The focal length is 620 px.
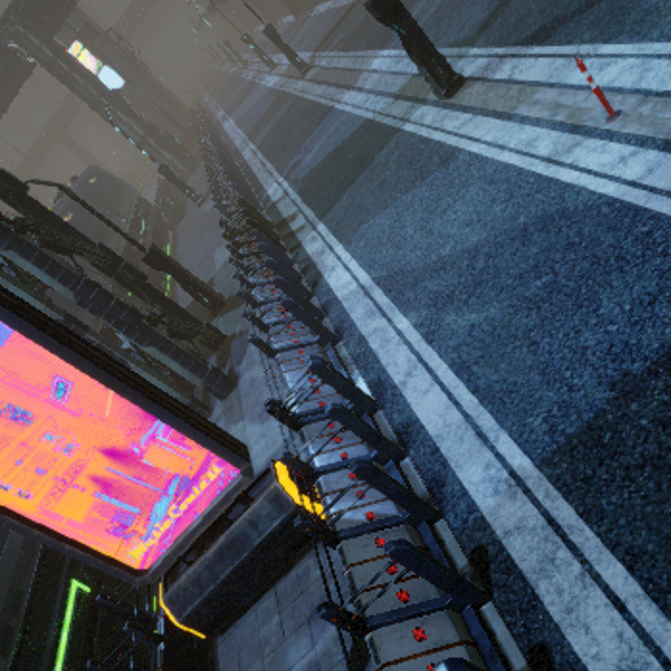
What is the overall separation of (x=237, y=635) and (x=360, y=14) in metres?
27.0

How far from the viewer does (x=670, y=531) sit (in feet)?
15.4

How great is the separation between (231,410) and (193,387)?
122 inches

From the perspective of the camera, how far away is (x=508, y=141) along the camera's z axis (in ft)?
35.5

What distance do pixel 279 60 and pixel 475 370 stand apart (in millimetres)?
37067

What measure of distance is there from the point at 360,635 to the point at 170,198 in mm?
32361

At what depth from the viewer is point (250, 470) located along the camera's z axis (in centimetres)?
742

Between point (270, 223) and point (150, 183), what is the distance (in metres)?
62.5

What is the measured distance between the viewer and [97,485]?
11.3 m

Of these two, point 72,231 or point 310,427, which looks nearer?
point 310,427

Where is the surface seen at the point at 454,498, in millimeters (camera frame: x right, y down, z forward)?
(1294, 1797, 6535)

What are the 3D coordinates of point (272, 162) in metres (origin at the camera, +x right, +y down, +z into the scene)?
(-2.42, -6.33, 24.26)

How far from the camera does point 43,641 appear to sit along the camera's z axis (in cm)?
771

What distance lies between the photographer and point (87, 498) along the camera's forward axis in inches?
426

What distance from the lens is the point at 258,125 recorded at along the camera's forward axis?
1250 inches

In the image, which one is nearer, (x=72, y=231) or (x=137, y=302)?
(x=72, y=231)

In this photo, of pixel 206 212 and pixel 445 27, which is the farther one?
pixel 206 212

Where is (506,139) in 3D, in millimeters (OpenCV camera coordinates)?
(2842, -3182, 10911)

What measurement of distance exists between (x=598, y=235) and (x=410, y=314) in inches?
118

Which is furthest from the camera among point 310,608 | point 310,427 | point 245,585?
point 310,427

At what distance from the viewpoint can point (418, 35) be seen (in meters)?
13.4

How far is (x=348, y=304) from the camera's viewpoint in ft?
37.9

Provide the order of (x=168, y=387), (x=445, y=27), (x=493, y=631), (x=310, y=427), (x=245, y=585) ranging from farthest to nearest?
(x=445, y=27)
(x=168, y=387)
(x=310, y=427)
(x=245, y=585)
(x=493, y=631)
